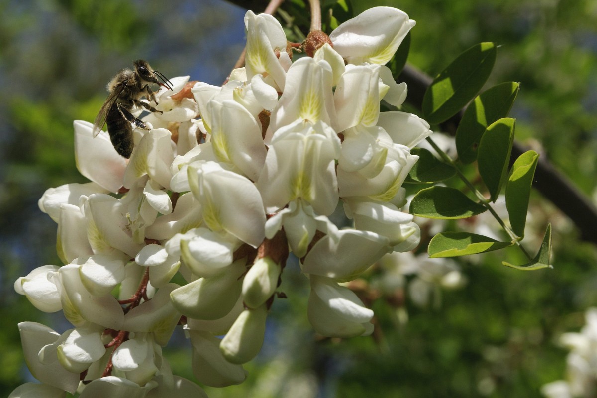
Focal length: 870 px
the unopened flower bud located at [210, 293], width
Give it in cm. My estimate is 0.6 centimetres.
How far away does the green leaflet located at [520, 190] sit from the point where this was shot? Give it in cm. The green leaflet located at [520, 190] sits about 13.1 centimetres away.
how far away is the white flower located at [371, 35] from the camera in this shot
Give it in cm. I'd say 13.1 centimetres.
